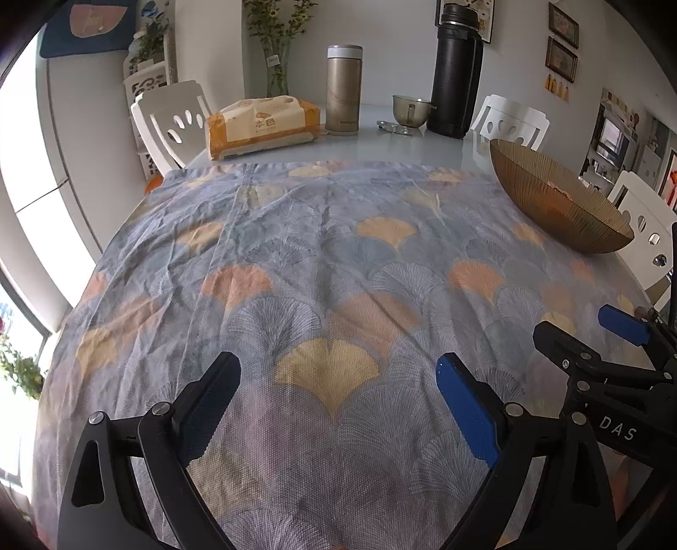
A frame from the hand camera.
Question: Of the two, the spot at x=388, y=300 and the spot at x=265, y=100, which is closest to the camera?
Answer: the spot at x=388, y=300

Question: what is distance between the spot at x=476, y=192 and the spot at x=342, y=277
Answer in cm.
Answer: approx. 25.6 cm

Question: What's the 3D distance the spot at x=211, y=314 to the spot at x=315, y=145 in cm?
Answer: approx. 35.8 cm

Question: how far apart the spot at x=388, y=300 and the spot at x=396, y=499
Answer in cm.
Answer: approx. 12.4 cm

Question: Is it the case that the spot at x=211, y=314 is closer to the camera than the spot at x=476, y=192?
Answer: yes

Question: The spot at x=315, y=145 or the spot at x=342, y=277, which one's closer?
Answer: the spot at x=342, y=277

